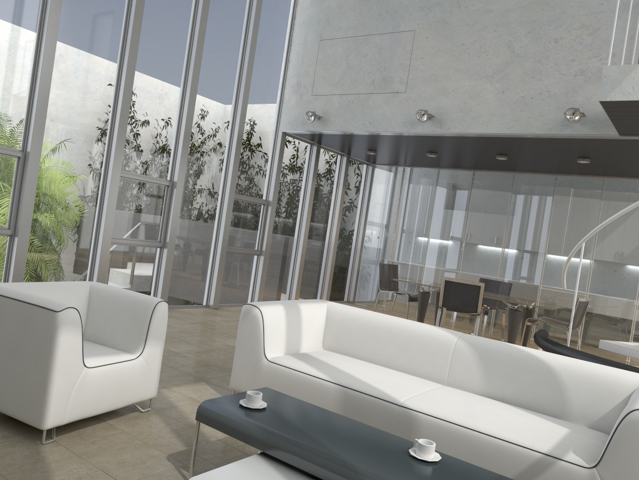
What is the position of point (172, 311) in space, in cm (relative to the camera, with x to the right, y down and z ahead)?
(-186, 90, 699)

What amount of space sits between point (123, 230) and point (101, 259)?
47 cm

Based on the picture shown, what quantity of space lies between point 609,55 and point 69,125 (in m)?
5.22

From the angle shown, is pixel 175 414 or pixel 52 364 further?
pixel 175 414

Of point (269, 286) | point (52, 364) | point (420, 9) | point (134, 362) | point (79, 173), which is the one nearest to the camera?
point (52, 364)

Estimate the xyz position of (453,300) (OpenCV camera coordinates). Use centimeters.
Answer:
(175, 78, 719)

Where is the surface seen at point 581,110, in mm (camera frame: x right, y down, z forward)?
(2815, -1383, 5937)

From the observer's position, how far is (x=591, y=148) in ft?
21.3

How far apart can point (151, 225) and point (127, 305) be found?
354cm

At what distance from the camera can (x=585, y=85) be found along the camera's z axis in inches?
234

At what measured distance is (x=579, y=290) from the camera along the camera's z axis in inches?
329

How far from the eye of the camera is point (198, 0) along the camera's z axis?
6.90 meters

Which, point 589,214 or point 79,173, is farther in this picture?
point 589,214

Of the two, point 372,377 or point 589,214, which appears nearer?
point 372,377

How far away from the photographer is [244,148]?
791cm

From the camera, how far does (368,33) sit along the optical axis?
299 inches

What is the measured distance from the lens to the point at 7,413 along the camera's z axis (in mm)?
2851

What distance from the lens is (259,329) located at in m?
3.73

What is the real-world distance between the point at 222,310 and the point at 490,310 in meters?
4.43

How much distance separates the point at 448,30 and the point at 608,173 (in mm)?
3192

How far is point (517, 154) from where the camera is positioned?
7.54 meters

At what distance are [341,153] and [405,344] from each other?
20.9 feet

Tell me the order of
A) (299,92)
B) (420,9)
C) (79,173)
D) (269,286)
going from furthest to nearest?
(269,286), (299,92), (420,9), (79,173)
